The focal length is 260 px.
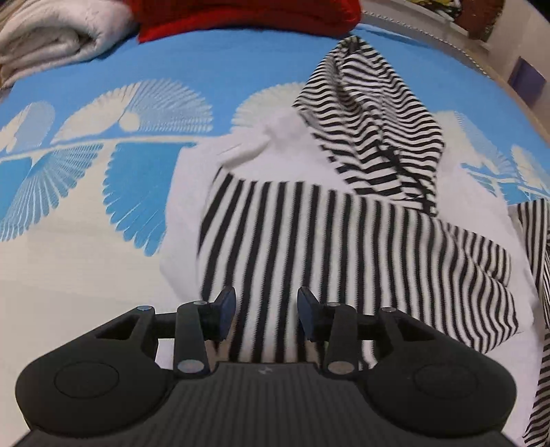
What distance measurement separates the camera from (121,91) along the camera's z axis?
35.0 centimetres

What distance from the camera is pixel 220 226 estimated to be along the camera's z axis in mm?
233

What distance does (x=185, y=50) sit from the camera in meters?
0.428

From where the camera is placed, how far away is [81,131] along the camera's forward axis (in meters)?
0.300

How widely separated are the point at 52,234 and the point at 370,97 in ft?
1.502

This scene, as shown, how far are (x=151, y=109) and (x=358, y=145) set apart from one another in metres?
0.300

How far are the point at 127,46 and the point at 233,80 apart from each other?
0.385 meters

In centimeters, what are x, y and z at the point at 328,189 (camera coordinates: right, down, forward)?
(6.2, -4.1, 25.8)

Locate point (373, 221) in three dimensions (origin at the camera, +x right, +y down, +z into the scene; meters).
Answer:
(0.104, -0.007, 0.242)

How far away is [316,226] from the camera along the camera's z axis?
0.238 meters

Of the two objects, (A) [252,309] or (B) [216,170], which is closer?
(A) [252,309]

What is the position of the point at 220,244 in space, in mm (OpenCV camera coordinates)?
(-43, 13, 225)

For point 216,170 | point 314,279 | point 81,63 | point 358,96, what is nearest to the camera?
point 314,279

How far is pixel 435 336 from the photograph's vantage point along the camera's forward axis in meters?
0.067

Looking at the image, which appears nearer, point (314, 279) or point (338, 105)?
point (314, 279)

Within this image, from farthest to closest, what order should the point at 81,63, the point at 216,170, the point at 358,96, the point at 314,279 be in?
1. the point at 81,63
2. the point at 358,96
3. the point at 216,170
4. the point at 314,279

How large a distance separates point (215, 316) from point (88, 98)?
492 millimetres

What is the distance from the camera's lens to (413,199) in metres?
0.265

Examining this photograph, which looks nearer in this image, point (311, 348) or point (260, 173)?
point (311, 348)

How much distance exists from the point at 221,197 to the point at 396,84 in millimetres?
389

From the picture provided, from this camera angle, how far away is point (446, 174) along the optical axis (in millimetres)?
299

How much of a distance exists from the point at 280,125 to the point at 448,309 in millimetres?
279

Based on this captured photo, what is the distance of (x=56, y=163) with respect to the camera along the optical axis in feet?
0.879
